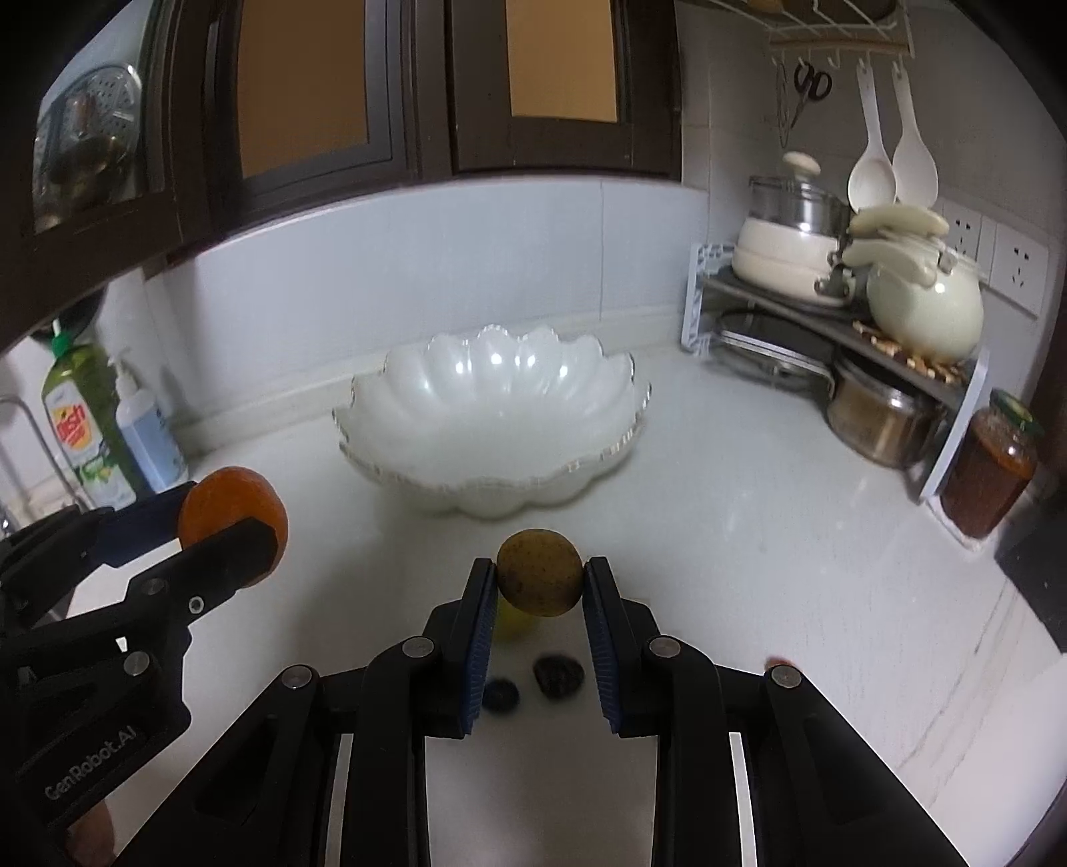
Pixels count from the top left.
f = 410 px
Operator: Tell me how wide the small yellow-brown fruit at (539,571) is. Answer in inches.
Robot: Looks like 0.9 in.
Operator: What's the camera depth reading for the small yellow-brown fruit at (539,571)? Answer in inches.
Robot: The camera is 4.1 in from the small yellow-brown fruit at (539,571).
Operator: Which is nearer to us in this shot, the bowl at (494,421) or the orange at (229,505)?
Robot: The orange is nearer the lens.
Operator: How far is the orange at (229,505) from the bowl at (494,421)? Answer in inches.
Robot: It's about 12.9 in.
